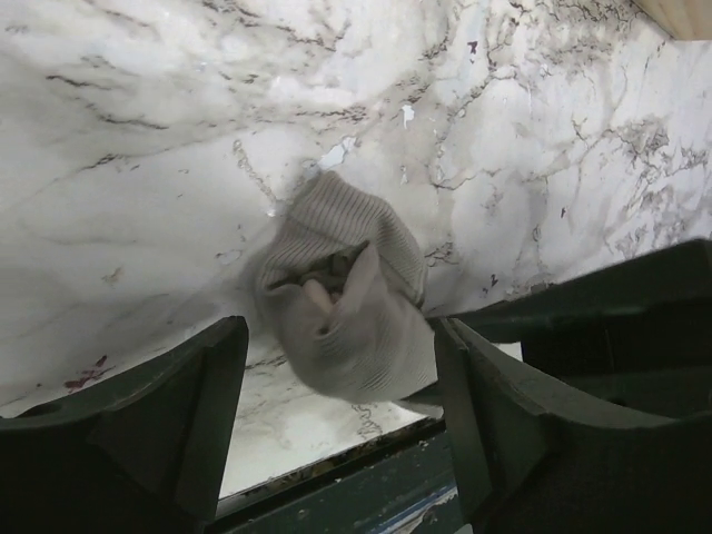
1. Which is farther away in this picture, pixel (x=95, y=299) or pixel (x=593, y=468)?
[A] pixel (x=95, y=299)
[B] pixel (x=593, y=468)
[A] pixel (x=95, y=299)
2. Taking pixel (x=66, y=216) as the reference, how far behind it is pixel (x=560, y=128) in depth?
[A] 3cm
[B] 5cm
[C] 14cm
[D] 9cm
[C] 14cm
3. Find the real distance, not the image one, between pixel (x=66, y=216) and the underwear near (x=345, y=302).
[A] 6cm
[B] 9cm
[B] 9cm
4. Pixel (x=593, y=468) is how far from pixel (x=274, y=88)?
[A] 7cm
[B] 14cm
[B] 14cm
